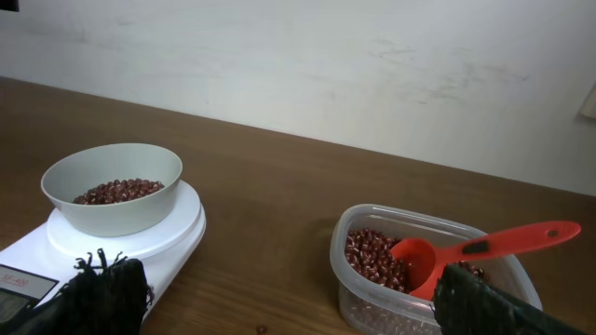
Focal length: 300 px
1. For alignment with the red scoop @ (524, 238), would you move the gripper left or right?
Right.
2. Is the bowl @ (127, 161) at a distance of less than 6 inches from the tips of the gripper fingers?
No.
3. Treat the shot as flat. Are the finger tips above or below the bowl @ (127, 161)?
Below.
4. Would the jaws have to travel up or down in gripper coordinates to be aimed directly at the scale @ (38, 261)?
Down.
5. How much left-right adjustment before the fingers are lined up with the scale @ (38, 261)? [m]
0.229 metres left.
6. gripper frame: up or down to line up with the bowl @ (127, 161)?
Down.
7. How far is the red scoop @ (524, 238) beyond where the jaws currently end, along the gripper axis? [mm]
Approx. 87 millimetres.
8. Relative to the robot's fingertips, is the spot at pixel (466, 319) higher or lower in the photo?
Lower.
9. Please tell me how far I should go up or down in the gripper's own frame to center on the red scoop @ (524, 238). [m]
0.052 metres down.
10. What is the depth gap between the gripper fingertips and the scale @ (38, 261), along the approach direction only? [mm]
Approx. 134 millimetres.
